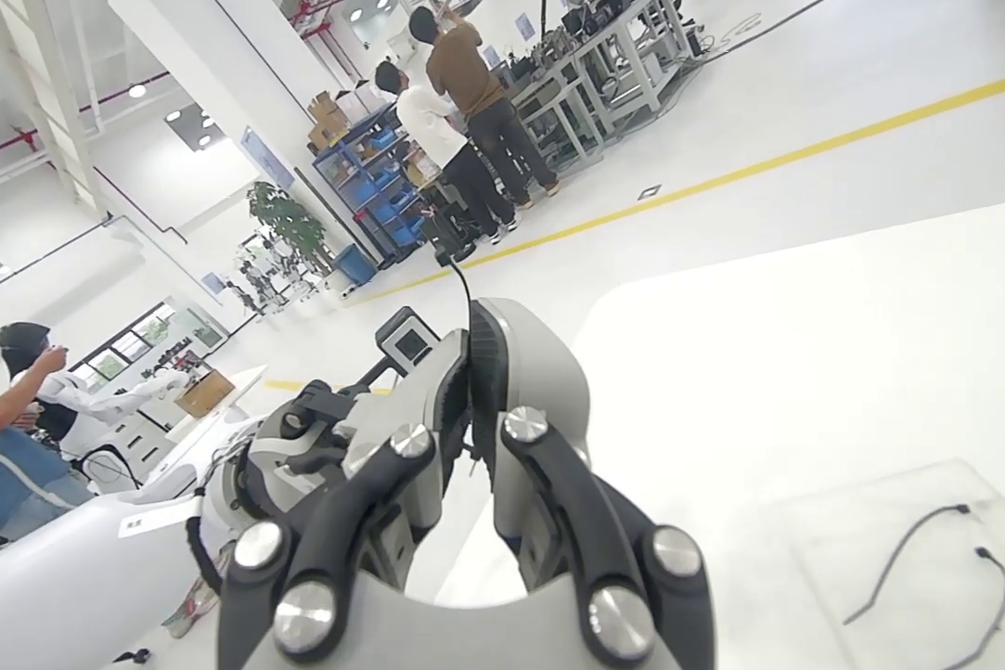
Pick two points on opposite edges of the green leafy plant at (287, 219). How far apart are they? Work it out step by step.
Physical size ≈ 129.7 cm
Endpoints: (250, 189), (329, 254)
Size in the image = √((329 − 250)² + (254 − 189)²) = 102 px
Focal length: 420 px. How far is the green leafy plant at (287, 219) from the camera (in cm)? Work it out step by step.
Depth = focal length × physical size / size in the image = 420 × 129.7 / 102 = 534.1 cm
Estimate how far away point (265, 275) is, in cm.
605.2
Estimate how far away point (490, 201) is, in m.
3.736
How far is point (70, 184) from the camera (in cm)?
577.8
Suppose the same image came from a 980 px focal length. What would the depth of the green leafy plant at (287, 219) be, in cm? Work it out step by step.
Depth = focal length × physical size / size in the image = 980 × 129.7 / 102 = 1246.1 cm
